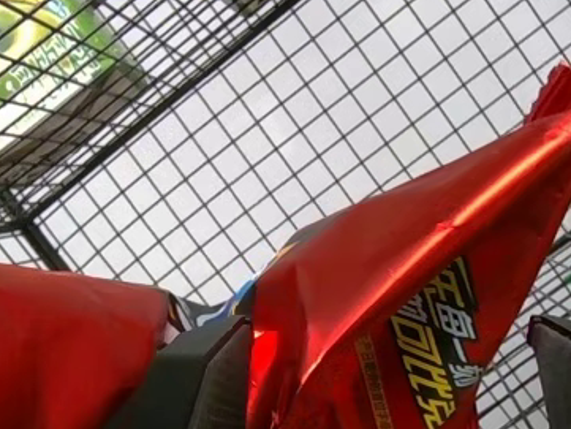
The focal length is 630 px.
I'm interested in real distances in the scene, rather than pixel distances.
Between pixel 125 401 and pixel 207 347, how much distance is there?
0.051 feet

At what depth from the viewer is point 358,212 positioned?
0.358 ft

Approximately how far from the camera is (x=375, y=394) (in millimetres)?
103

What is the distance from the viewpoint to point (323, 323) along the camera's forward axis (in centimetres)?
9.8

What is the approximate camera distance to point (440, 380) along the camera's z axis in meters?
0.105

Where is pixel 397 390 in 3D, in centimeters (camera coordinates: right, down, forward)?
(1.9, 3.0, 10.4)

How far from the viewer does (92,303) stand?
0.265 ft

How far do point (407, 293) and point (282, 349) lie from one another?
0.092ft

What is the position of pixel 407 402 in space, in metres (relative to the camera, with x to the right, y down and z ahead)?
(0.021, 0.032, 0.103)

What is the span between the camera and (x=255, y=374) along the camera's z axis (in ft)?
0.355

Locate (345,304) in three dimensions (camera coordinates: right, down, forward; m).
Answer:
(0.009, 0.014, 0.095)

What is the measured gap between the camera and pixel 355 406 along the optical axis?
10.2cm

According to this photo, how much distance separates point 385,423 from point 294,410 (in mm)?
19

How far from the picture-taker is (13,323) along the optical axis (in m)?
0.071

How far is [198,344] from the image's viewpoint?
9.1 cm

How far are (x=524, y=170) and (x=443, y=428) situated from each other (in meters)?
0.050
